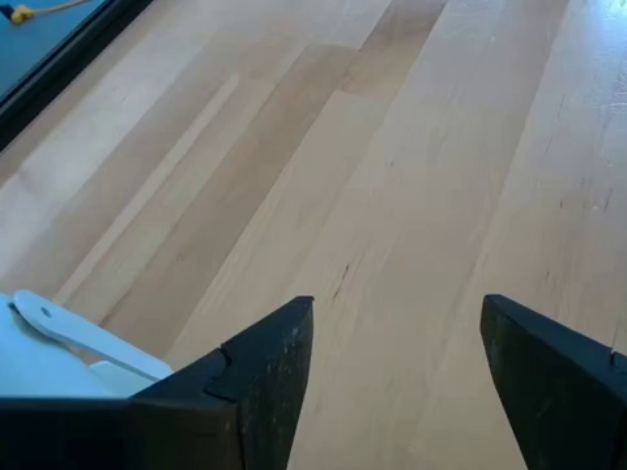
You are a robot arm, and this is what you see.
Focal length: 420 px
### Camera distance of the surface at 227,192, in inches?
It's roughly 11.6in from the lens.

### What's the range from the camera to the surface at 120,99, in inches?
About 14.5in from the camera.

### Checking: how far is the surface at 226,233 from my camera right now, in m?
Depth: 0.278m.

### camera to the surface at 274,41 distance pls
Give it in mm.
Roughly 373mm from the viewpoint.

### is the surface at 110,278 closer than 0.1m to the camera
no

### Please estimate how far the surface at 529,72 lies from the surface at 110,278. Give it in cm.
That's roughly 32.3cm.

